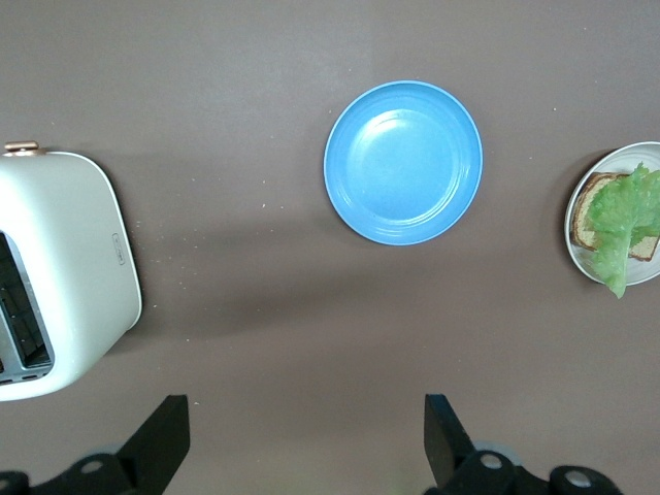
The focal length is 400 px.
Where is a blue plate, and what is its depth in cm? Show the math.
Position in the image: (402, 163)
Edge pixels: (403, 80), (403, 245)
Size in the image = 245 - 80 = 165 px
Physical size ≈ 20.0 cm
Distance = focal length · physical size / size in the image = 400 · 20.0 / 165 = 48.5 cm
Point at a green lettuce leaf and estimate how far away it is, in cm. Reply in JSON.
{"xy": [626, 220], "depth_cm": 50.6}
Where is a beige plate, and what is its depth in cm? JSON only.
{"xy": [585, 267], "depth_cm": 54.7}
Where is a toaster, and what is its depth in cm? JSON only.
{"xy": [73, 268], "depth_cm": 37.1}
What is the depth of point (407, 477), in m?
0.64
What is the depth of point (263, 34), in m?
0.46
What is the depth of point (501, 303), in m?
0.57
